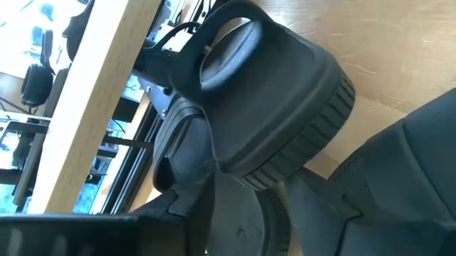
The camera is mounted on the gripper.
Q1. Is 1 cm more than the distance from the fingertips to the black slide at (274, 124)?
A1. no

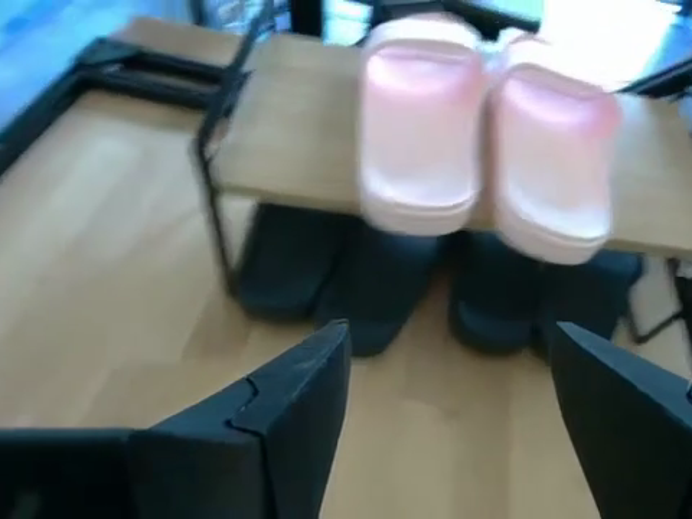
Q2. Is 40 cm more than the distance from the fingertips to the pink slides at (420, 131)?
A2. yes

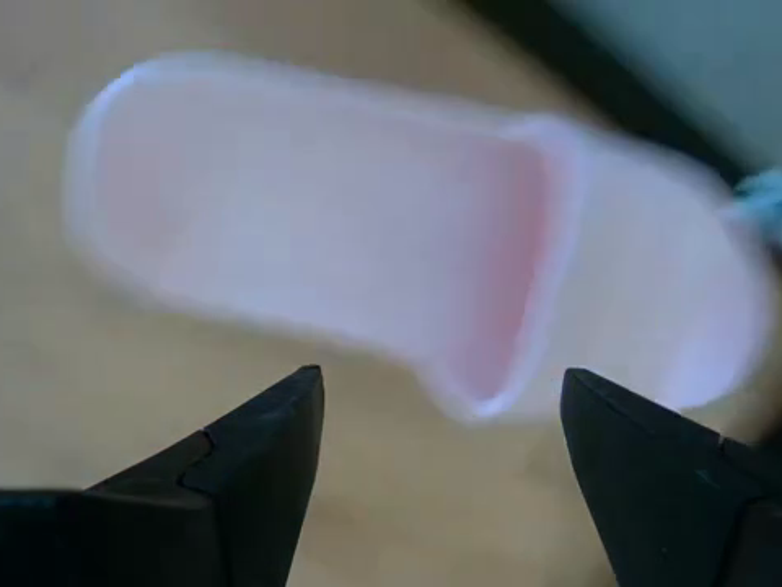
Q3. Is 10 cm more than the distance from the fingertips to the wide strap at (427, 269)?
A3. yes

